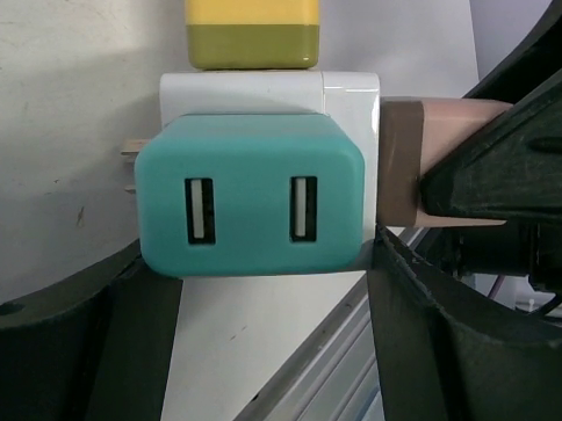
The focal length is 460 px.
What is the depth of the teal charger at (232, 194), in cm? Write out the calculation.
True size ≈ 4.6 cm
Endpoints: (137, 196), (363, 192)
Size in pixels = √((363 - 137)² + (196 - 192)²) = 226 px
Depth = focal length × true size / size in pixels = 460 × 4.6 / 226 = 9.4 cm
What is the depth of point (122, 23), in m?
0.159
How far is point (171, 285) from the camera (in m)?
0.125
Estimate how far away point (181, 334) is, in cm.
17.6
